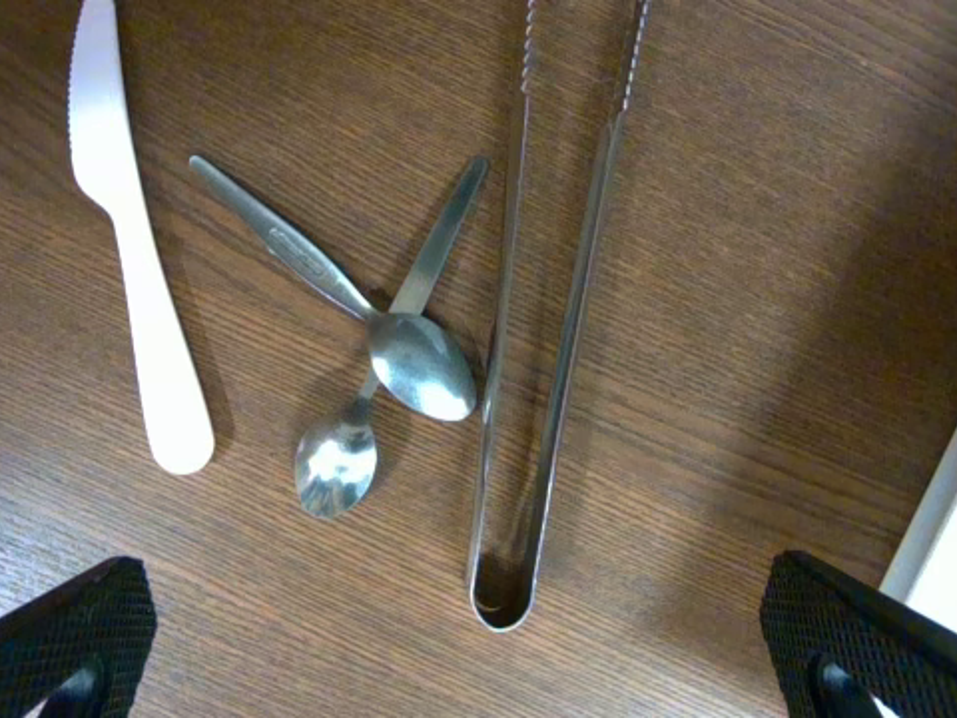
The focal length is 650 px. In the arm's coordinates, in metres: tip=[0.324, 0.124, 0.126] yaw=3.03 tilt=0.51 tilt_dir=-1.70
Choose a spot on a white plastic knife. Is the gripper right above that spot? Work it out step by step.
White plastic knife: at (104, 162)
Where the gripper would land: (454, 476)
Offset right in the picture ≈ -0.124 m
Offset up in the picture ≈ 0.110 m
Picture right, in the arm's axes = (cos(yaw), sin(yaw)) = (cos(3.03), sin(3.03)) = (-0.994, 0.111)
Picture up, in the arm's axes = (-sin(yaw), cos(yaw)) = (-0.111, -0.994)
Move = offset right · picture right + offset up · picture up = -0.124 · (-0.994, 0.111) + 0.110 · (-0.111, -0.994) = (0.111, -0.123) m
New position = tip + move = (0.324, 0.124) + (0.111, -0.123) = (0.435, 0.001) m
Distance to move = √(0.111² + (-0.123)²) = 0.166 m
Lined up (within 0.02 m)? 0.166 ≥ 0.02, so no
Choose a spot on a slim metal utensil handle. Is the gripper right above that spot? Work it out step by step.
Slim metal utensil handle: at (503, 617)
Where the gripper would land: (454, 476)
Offset right in the picture ≈ 0.018 m
Offset up in the picture ≈ -0.049 m
Picture right, in the arm's axes = (cos(yaw), sin(yaw)) = (cos(3.03), sin(3.03)) = (-0.994, 0.111)
Picture up, in the arm's axes = (-sin(yaw), cos(yaw)) = (-0.111, -0.994)
Move = offset right · picture right + offset up · picture up = 0.018 · (-0.994, 0.111) + (-0.049) · (-0.111, -0.994) = (-0.012, 0.051) m
New position = tip + move = (0.324, 0.124) + (-0.012, 0.051) = (0.312, 0.175) m
Distance to move = √((-0.012)² + 0.051²) = 0.052 m
Lined up (within 0.02 m)? 0.052 ≥ 0.02, so no
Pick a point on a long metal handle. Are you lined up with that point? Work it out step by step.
Long metal handle: at (290, 246)
Where the gripper would land: (454, 476)
Offset right in the picture ≈ -0.059 m
Offset up in the picture ≈ 0.081 m
Picture right, in the arm's axes = (cos(yaw), sin(yaw)) = (cos(3.03), sin(3.03)) = (-0.994, 0.111)
Picture up, in the arm's axes = (-sin(yaw), cos(yaw)) = (-0.111, -0.994)
Move = offset right · picture right + offset up · picture up = -0.059 · (-0.994, 0.111) + 0.081 · (-0.111, -0.994) = (0.050, -0.087) m
New position = tip + move = (0.324, 0.124) + (0.050, -0.087) = (0.374, 0.037) m
Distance to move = √(0.050² + (-0.087)²) = 0.100 m
Lined up (within 0.02 m)? 0.100 ≥ 0.02, so no
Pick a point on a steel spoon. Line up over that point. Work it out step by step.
Steel spoon: at (417, 358)
Where the gripper would land: (454, 476)
Offset right in the picture ≈ -0.013 m
Offset up in the picture ≈ 0.041 m
Picture right, in the arm's axes = (cos(yaw), sin(yaw)) = (cos(3.03), sin(3.03)) = (-0.994, 0.111)
Picture up, in the arm's axes = (-sin(yaw), cos(yaw)) = (-0.111, -0.994)
Move = offset right · picture right + offset up · picture up = -0.013 · (-0.994, 0.111) + 0.041 · (-0.111, -0.994) = (0.008, -0.042) m
New position = tip + move = (0.324, 0.124) + (0.008, -0.042) = (0.332, 0.082) m
Distance to move = √(0.008² + (-0.042)²) = 0.043 m
Lined up to begin with (within 0.02 m)? 0.043 ≥ 0.02, so no
